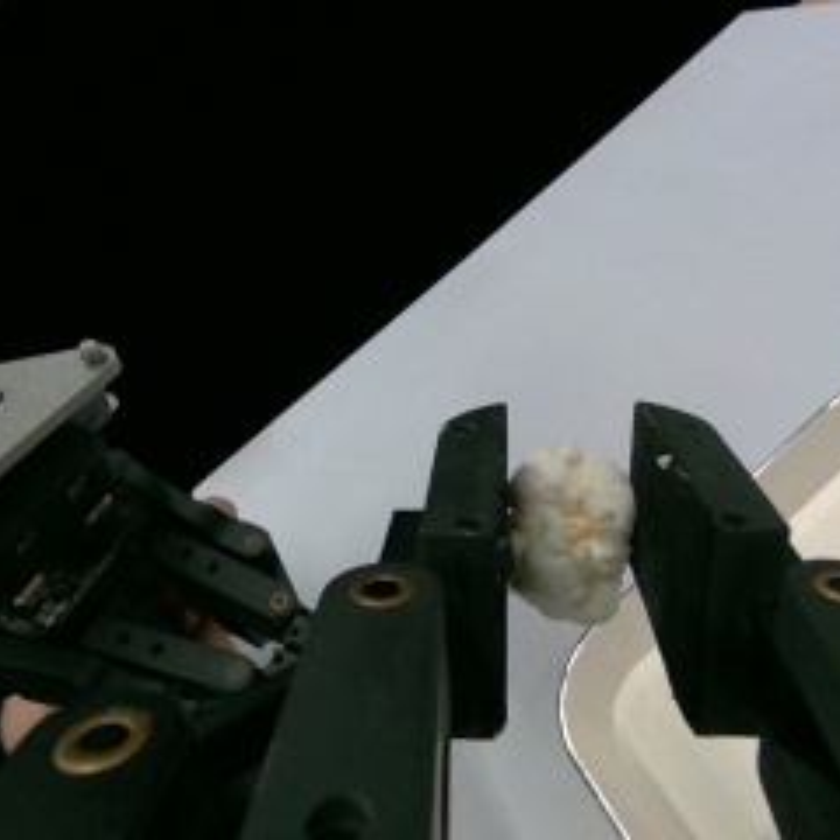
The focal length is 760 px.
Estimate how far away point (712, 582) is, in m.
0.074
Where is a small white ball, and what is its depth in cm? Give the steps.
Location: (572, 530)
Opposite edges: (565, 620), (575, 445)
Size in the image = √((575 − 565)² + (620 − 445)²) = 175 px
Actual size ≈ 2.2 cm
Depth = focal length × actual size / size in the image = 760 × 2.2 / 175 = 9.6 cm
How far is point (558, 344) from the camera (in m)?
0.375
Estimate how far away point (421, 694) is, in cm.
5.7
